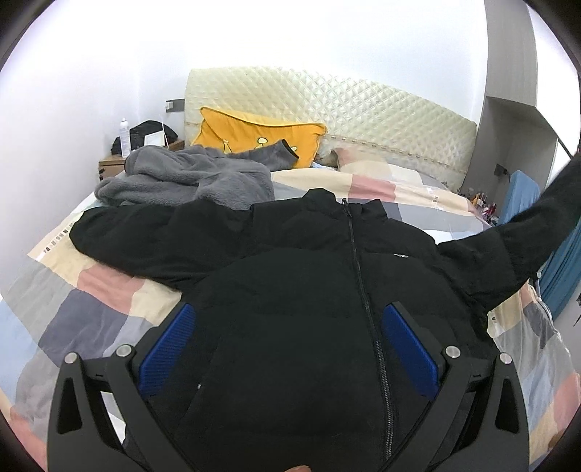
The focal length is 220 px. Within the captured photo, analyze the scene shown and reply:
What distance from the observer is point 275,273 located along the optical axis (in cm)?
35.4

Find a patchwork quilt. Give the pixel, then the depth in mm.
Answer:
(108, 291), 300 mm

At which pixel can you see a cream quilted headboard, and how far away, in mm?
(326, 116), 1003 mm

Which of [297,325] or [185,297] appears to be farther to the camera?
[185,297]

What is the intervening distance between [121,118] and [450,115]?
78.45 inches

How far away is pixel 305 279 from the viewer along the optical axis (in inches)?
13.66

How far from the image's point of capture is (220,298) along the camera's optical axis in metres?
0.303

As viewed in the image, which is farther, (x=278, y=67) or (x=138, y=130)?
(x=138, y=130)

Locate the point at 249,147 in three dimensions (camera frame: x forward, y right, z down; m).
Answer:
(0.955, -0.176, -0.421)

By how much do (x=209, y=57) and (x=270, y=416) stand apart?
1.508m

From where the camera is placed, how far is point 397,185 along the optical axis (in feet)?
2.565

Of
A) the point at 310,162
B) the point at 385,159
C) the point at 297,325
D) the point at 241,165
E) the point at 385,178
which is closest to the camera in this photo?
the point at 297,325

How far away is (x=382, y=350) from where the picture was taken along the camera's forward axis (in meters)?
0.235

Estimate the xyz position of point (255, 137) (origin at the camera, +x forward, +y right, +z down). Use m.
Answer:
(0.959, -0.154, -0.477)

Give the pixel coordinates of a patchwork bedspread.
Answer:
(90, 301)

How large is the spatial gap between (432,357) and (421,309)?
0.290m

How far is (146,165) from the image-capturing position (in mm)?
597

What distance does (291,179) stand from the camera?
2.349 ft

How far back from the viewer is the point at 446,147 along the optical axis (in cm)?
97.3

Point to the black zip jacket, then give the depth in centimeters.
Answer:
(308, 291), 32.6 centimeters

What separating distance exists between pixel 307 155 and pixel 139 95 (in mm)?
1274

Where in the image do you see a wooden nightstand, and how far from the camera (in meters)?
[110,168], 0.901 meters
